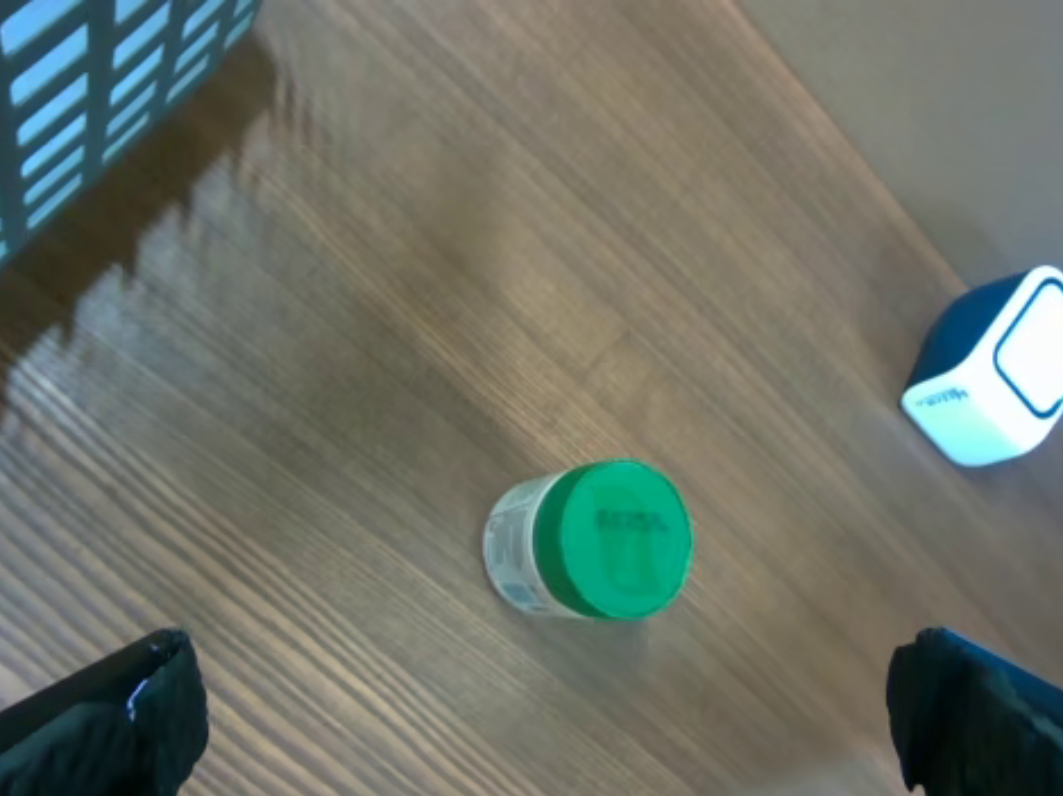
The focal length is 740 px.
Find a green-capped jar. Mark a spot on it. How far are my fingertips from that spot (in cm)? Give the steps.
Where the fingertips would meet: at (552, 669), depth ≈ 9.5 cm
Green-capped jar: at (590, 534), depth ≈ 29.7 cm
Forward = object depth - fingertip depth = 29.7 - 9.5 = 20.2 cm
Right of the fingertips ≈ 1.3 cm
Down from the fingertips ≈ 1.6 cm
Total distance = √(forward² + right² + down²) = √(20.2² + 1.3² + 1.6²) = 20.3 cm
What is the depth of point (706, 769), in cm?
39.6
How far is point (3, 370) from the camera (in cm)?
28.4
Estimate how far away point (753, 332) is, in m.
0.483
